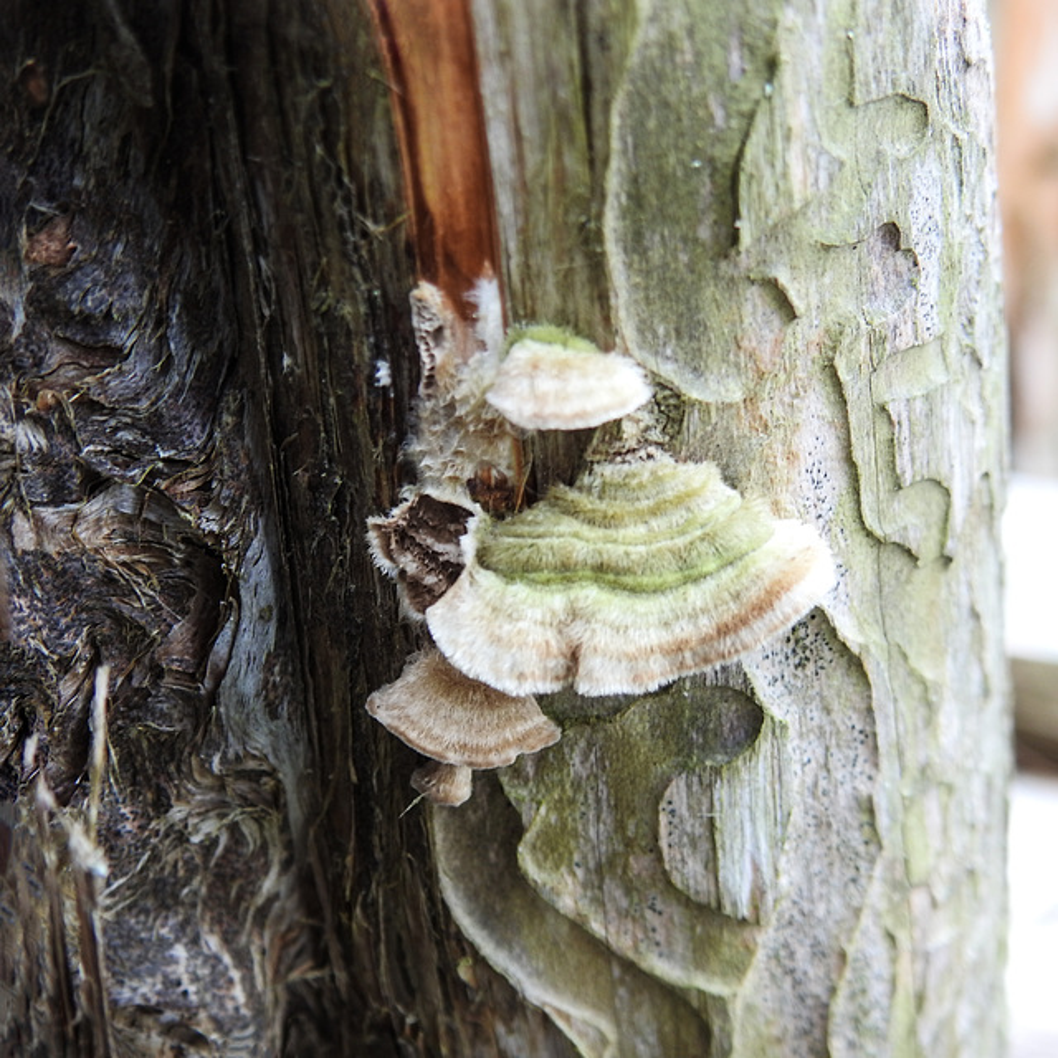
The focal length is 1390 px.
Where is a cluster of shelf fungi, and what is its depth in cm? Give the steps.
Position in the image: (566, 551)
Edge pixels: (491, 288), (556, 739)
Span in the image = sqrt((556 - 491)^2 + (739 - 288)^2) = 456 px
True span ≈ 5.4 cm
Depth = focal length * true span / span in the image = 1390 * 5.4 / 456 = 16.5 cm
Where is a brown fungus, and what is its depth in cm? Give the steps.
Position in the image: (458, 716)
Edge pixels: (376, 691), (556, 741)
Span in the image = sqrt((556 - 376)^2 + (741 - 691)^2) = 187 px
True span ≈ 2.3 cm
Depth = focal length * true span / span in the image = 1390 * 2.3 / 187 = 17.1 cm
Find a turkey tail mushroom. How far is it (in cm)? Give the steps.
Position in the image: (625, 584)
Edge pixels: (427, 620), (824, 544)
Span in the image = sqrt((824 - 427)^2 + (620 - 544)^2) = 404 px
True span ≈ 4.7 cm
Depth = focal length * true span / span in the image = 1390 * 4.7 / 404 = 16.2 cm
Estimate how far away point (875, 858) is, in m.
0.197
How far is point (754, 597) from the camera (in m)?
0.159
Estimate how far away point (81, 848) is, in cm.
19.4
